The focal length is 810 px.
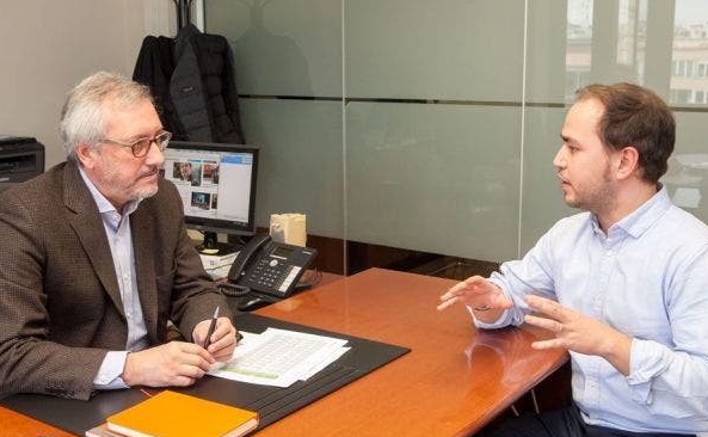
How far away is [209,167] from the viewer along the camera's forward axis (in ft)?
9.61

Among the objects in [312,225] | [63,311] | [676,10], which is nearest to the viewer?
[63,311]

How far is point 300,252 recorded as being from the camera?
8.50ft

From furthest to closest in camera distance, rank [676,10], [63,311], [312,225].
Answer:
1. [312,225]
2. [676,10]
3. [63,311]

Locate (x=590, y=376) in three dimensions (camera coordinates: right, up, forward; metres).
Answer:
(0.57, -0.38, 1.94)

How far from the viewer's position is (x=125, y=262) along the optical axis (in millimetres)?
1999

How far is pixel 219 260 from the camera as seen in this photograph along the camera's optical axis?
2.82 m

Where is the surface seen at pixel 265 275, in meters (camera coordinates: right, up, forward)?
(-0.28, -0.18, 2.58)

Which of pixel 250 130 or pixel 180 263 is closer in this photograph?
pixel 180 263

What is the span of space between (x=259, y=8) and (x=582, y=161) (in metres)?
3.06

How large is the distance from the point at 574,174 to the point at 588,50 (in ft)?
5.60

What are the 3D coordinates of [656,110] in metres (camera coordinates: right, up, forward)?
(0.72, 0.26, 1.94)

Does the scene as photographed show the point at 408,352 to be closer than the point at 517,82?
Yes

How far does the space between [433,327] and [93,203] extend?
91cm

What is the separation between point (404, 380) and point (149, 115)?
2.84 ft

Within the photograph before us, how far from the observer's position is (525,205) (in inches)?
147

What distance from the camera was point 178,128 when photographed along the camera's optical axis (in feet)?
14.5

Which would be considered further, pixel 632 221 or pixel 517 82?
pixel 517 82

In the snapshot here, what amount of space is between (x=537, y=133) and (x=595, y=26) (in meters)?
0.52

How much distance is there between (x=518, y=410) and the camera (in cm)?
240

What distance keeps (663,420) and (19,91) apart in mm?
3571

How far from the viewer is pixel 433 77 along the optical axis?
394 cm

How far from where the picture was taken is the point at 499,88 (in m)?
3.73
